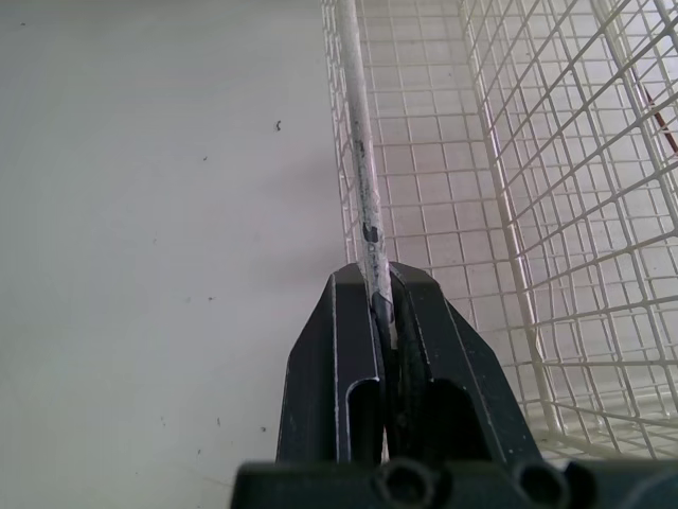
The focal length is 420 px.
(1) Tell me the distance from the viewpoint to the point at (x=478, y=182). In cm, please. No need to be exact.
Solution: 18 centimeters
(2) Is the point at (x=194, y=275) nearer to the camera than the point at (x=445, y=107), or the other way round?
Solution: the point at (x=194, y=275)
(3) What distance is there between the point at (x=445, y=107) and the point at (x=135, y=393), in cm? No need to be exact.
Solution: 18 centimeters
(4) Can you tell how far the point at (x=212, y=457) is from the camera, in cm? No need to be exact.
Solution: 15 centimeters
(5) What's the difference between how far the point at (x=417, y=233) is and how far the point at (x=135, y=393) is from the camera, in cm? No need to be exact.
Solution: 3 centimeters
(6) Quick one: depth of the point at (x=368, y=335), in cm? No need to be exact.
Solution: 7 centimeters
